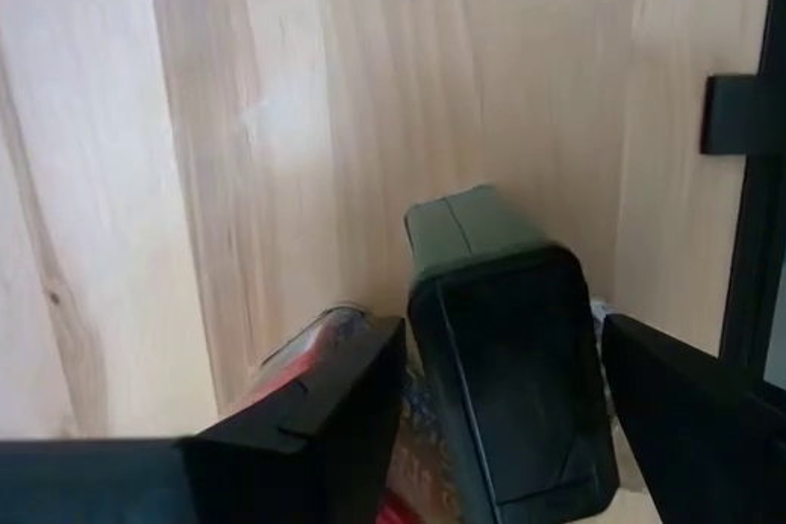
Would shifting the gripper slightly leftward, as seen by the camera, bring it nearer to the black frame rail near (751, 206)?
no
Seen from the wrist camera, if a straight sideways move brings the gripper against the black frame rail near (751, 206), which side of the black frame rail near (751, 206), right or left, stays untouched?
right
